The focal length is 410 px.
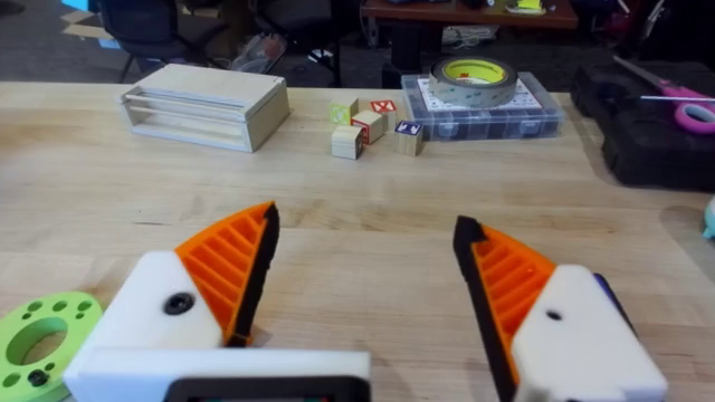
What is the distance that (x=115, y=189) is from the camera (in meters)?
0.45

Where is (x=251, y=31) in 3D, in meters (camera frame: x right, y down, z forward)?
(-0.793, -1.170, 2.930)

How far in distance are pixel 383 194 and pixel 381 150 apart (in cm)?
8.7

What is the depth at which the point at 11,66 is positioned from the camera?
2.81 meters

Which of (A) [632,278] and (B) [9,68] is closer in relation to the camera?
(A) [632,278]

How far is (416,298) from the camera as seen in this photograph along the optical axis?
1.116ft

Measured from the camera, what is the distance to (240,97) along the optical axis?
51.0 centimetres

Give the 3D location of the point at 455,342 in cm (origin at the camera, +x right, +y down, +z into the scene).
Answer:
(7.0, 11.2, 31.0)

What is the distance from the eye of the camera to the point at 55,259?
1.229ft

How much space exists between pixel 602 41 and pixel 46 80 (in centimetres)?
391.9

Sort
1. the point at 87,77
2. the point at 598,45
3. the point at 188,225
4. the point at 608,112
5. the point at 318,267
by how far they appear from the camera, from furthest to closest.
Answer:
the point at 598,45 > the point at 87,77 > the point at 608,112 > the point at 188,225 > the point at 318,267

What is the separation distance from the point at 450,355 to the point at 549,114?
34.4 centimetres

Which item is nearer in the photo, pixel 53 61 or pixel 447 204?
pixel 447 204

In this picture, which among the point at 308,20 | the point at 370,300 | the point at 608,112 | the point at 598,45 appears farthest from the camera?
the point at 598,45

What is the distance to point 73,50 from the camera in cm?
301.8

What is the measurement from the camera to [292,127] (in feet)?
1.81

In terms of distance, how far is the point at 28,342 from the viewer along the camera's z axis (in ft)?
0.99

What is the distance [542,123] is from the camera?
51.0 centimetres

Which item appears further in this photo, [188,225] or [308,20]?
[308,20]

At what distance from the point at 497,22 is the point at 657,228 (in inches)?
41.75

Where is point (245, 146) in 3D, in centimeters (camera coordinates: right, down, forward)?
(-14.5, -5.9, 50.4)

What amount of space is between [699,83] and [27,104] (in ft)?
2.99

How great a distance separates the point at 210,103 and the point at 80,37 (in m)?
3.56
